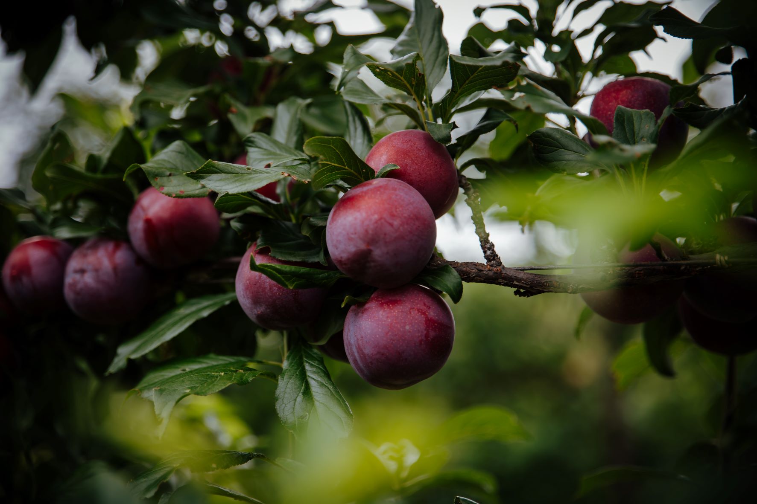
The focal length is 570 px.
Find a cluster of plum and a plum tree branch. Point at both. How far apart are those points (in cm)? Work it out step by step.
Cluster of plum: at (379, 262), depth ≈ 25.2 cm
Plum tree branch: at (479, 222), depth ≈ 28.5 cm
Gap across the image ≈ 5.3 cm
Depth gap = 28.5 − 25.2 = 3.3 cm
Straight-line distance = √(gap across the image² + depth gap²) = √(5.3² + 3.3²) = 6.2 cm
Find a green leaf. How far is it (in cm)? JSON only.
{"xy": [194, 381], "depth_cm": 27.9}
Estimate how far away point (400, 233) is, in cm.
25.0
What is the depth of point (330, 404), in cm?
27.1
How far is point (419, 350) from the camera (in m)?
0.26
